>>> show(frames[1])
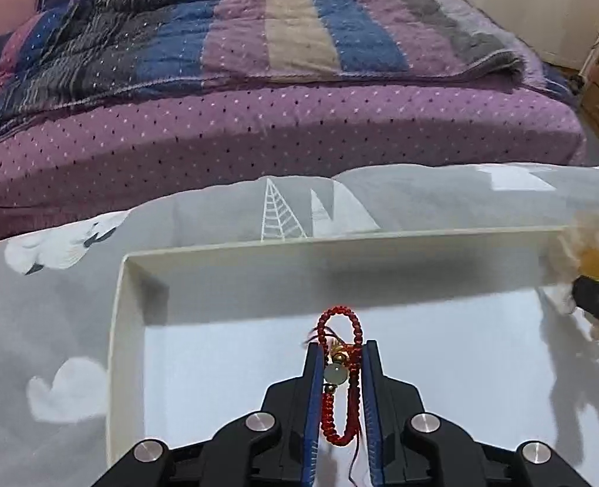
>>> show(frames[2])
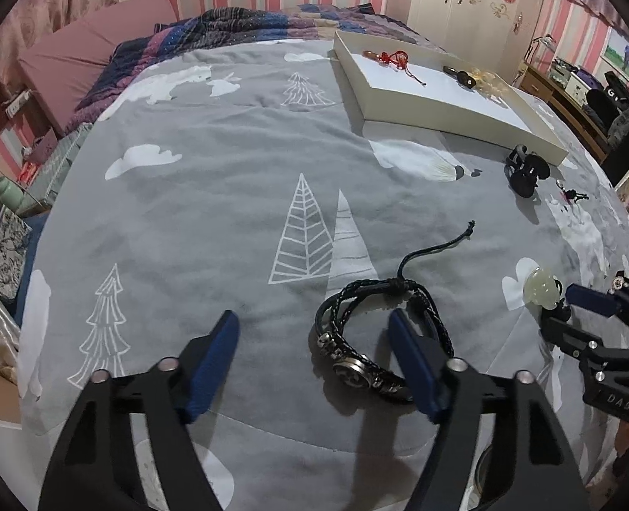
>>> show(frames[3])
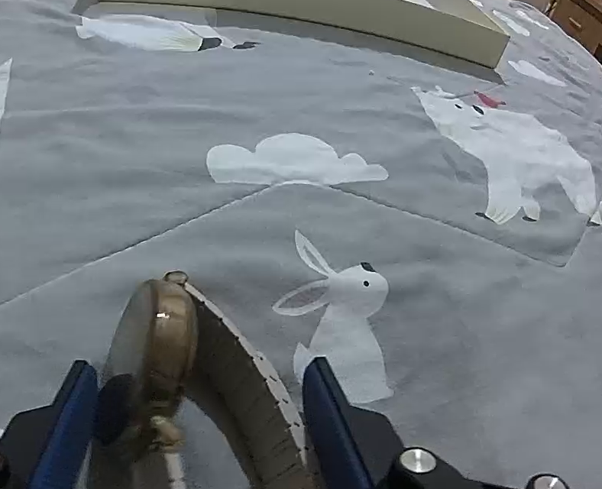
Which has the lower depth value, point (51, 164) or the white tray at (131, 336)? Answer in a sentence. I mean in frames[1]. Of point (51, 164) and the white tray at (131, 336), the camera is closer to the white tray at (131, 336).
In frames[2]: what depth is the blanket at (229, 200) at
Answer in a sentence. The blanket at (229, 200) sits 15.5 cm from the camera.
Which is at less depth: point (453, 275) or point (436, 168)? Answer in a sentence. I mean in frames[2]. Between point (453, 275) and point (436, 168), the one that comes first in depth is point (453, 275).
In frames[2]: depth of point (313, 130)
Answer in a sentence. The depth of point (313, 130) is 19.5 cm.
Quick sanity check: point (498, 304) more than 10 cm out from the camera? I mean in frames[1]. yep
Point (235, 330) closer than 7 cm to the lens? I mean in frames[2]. nope
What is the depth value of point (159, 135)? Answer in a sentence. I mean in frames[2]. The image puts point (159, 135) at a depth of 18.5 cm.
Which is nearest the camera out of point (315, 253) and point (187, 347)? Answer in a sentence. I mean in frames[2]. Depth-wise, of point (315, 253) and point (187, 347), the nearer is point (187, 347).
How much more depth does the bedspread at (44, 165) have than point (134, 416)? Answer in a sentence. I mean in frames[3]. The range offset of the bedspread at (44, 165) beyond point (134, 416) is 6.6 cm.
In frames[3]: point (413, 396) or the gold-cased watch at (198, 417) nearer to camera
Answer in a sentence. Between the gold-cased watch at (198, 417) and point (413, 396), the nearer to the camera turns out to be the gold-cased watch at (198, 417).
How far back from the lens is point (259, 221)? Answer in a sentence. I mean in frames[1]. Relative to the camera, point (259, 221) sits at a depth of 21.5 cm.
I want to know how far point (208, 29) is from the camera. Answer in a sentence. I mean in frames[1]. Point (208, 29) sits 86.9 cm from the camera.
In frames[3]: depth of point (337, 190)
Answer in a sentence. Seen from the camera, point (337, 190) lies at a depth of 19.6 cm.
